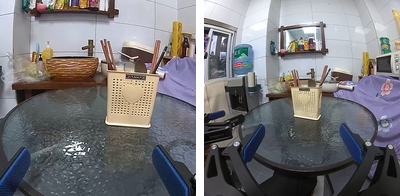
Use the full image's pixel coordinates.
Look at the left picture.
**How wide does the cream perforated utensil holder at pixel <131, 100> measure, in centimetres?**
Approximately 13.1 centimetres.

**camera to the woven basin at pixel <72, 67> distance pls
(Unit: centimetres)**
Its depth is about 93.1 centimetres.

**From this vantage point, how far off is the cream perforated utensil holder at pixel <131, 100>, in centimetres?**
39.7 centimetres or so.

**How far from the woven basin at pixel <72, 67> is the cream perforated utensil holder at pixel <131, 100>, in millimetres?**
Just about 621 millimetres.

